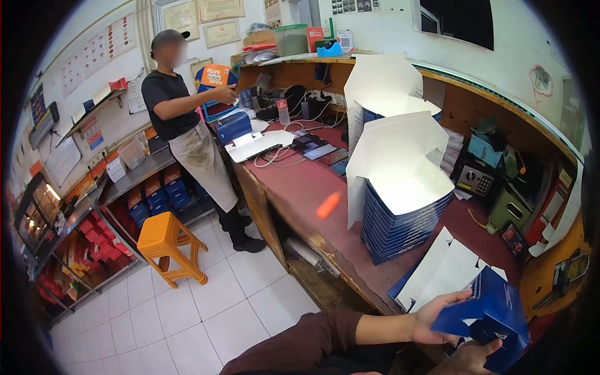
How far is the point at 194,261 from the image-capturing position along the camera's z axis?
1140 millimetres

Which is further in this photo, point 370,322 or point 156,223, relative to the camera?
point 156,223

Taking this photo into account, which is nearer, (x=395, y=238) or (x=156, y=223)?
(x=395, y=238)

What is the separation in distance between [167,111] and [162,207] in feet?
3.74

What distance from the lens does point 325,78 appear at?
117.4 cm

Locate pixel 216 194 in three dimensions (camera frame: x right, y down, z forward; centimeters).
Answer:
(-54.1, -1.5, 110.9)

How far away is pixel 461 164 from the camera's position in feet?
1.73

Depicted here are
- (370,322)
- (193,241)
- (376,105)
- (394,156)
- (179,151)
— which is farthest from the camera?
(193,241)

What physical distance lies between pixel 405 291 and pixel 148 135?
7.174 ft

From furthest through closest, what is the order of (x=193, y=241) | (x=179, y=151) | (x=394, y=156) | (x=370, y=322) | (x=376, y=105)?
(x=193, y=241) > (x=179, y=151) > (x=376, y=105) > (x=394, y=156) > (x=370, y=322)

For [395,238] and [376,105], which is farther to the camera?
[376,105]

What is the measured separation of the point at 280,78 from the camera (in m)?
1.69

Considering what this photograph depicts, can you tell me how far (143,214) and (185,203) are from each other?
445 mm

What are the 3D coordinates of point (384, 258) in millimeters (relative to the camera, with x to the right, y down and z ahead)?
(206, 155, 444)

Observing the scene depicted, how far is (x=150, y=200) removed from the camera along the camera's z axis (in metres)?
1.31

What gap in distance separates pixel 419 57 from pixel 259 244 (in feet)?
5.34

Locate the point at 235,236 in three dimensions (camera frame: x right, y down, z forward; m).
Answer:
(-0.510, 0.292, 1.352)

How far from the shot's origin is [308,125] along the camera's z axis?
3.606ft

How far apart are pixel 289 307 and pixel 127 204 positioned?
170.0cm

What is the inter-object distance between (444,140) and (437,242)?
0.28m

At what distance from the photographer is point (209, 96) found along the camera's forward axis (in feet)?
2.37

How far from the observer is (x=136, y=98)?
1.10m

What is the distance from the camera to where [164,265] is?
1113 millimetres
